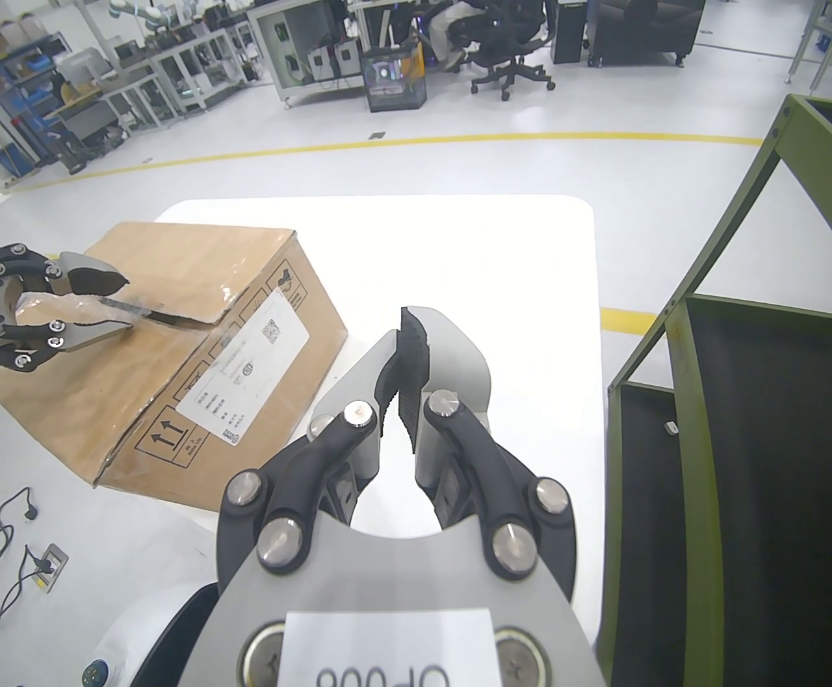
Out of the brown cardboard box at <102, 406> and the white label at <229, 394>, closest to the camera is the brown cardboard box.
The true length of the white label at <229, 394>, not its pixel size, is 5in.
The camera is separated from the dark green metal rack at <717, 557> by 12in.
